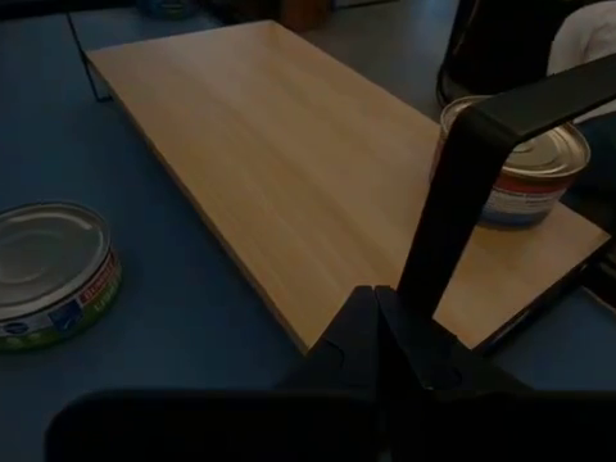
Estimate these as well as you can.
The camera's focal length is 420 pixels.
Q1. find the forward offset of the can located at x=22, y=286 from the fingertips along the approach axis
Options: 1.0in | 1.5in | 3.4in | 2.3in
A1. 3.4in

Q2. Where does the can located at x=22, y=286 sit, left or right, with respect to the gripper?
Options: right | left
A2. left

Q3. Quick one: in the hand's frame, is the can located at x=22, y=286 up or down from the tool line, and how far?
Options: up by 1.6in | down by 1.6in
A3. down by 1.6in

